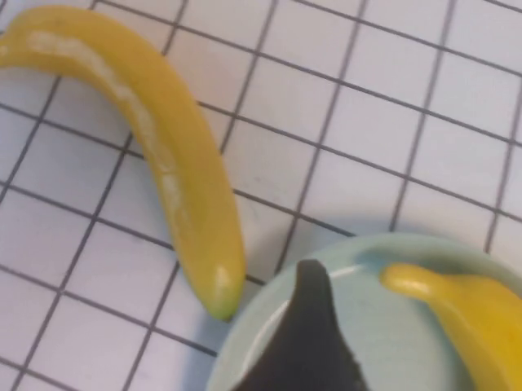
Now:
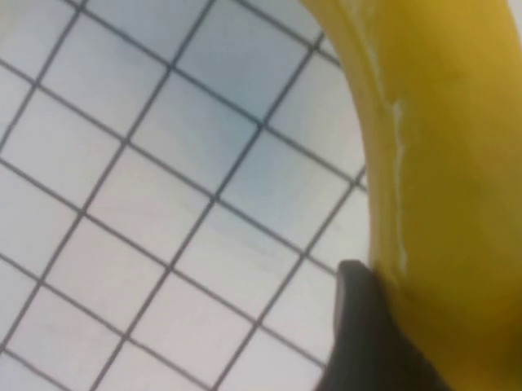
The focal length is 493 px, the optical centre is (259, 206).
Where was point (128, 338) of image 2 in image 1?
out of view
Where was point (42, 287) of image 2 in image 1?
out of view
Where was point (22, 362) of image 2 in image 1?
out of view
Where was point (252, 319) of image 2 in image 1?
out of view
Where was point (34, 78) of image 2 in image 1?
out of view
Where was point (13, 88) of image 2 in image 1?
out of view
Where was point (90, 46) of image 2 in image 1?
out of view
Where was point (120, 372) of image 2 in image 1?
out of view
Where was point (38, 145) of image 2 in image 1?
out of view
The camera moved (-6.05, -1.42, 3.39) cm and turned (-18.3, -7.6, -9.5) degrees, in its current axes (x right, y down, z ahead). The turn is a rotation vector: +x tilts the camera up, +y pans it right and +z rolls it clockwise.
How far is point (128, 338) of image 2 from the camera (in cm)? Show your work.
Same point in image 1: out of view, so can't triangulate
Depth by eye: about 25.5 cm
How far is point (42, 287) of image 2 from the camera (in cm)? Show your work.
Same point in image 1: out of view, so can't triangulate
Depth by eye: about 25.7 cm
